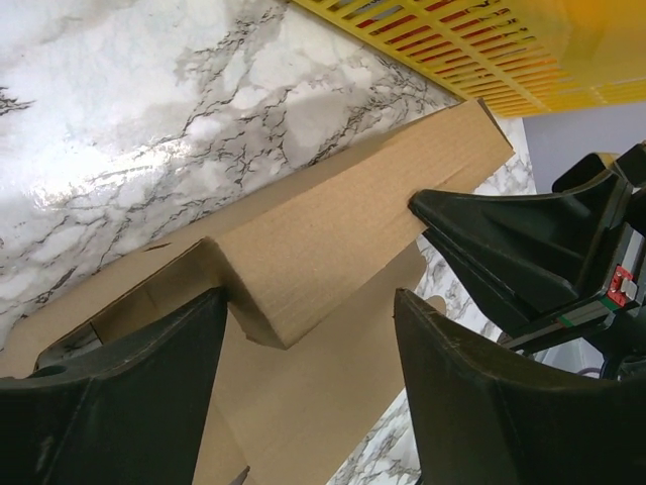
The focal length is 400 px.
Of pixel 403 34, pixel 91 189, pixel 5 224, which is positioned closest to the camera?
pixel 5 224

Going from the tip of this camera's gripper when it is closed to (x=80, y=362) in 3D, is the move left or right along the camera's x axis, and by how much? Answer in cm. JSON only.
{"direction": "left", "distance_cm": 4.4}

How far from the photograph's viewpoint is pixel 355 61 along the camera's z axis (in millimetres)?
314

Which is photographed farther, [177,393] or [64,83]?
[64,83]

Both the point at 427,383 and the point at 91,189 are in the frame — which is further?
the point at 91,189

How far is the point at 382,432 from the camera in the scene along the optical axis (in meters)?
0.330

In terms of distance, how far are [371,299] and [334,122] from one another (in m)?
0.141

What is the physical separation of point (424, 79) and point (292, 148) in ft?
0.622

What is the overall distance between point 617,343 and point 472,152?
0.412ft

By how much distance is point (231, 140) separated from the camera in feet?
0.778

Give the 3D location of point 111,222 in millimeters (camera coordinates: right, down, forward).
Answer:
(-104, -12, 191)

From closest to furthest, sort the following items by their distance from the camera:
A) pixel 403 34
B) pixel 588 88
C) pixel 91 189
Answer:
1. pixel 91 189
2. pixel 403 34
3. pixel 588 88

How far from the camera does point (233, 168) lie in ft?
0.780

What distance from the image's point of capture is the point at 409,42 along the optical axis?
0.993 ft

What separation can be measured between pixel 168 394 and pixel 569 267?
0.175m

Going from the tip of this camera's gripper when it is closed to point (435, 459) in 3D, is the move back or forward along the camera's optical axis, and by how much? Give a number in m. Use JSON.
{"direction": "back", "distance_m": 0.055}

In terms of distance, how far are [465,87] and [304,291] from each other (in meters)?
0.328

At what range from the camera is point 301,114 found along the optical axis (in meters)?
0.275

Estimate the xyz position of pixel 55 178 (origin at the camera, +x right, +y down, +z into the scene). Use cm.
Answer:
(-12.2, -3.1, 17.6)

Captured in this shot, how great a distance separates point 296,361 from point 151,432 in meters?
0.186

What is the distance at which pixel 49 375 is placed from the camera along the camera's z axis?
0.070 meters

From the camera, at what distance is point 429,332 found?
0.326ft

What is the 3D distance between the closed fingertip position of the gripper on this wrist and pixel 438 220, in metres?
0.077

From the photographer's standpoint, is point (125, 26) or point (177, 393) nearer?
point (177, 393)

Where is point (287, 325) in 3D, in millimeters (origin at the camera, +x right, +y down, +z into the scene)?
(-14, 28, 142)

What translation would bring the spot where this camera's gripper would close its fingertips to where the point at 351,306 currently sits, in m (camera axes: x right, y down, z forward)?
(0.026, 0.027, 0.156)

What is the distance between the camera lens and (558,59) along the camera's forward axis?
31.1 cm
